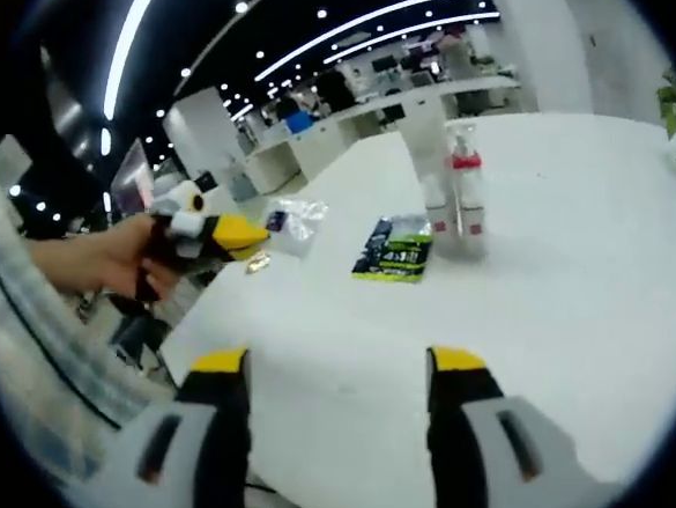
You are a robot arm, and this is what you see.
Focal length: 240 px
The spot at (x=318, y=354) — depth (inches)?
11 inches
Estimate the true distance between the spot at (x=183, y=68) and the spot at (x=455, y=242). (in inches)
169 inches
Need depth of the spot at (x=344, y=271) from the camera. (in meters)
0.40 meters
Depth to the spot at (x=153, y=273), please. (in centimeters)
21 centimeters
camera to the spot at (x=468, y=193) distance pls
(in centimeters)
24 centimeters
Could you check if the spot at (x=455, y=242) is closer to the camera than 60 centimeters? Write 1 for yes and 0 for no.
1
